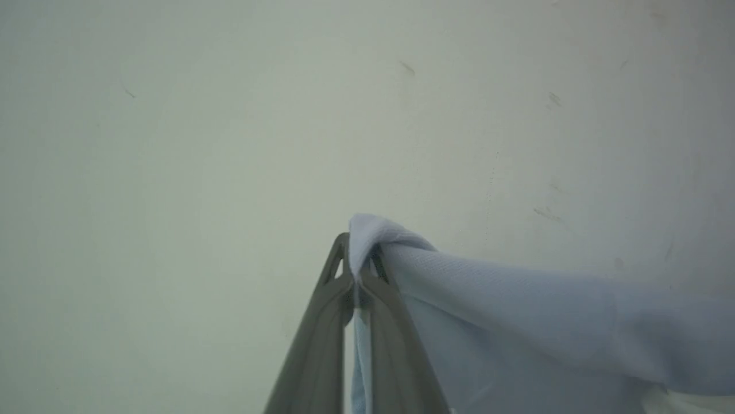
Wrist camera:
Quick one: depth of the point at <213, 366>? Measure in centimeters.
approx. 25.9 centimeters
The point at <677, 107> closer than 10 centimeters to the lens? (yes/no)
no
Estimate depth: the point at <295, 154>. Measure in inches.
approx. 8.8 inches
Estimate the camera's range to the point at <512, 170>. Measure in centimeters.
approx. 23.1 centimeters
